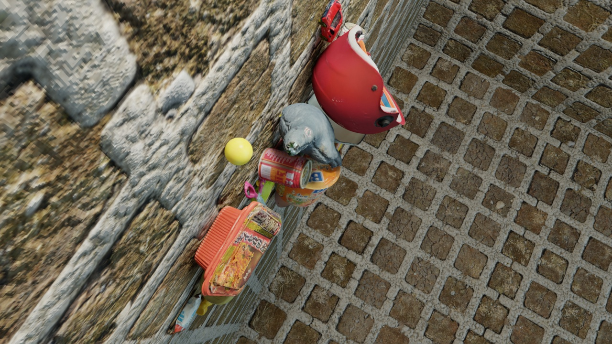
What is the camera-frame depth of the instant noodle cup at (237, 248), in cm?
82.6
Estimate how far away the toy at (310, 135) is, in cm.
85.8
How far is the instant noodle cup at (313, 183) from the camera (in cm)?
106.4
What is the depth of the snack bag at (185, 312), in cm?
93.9
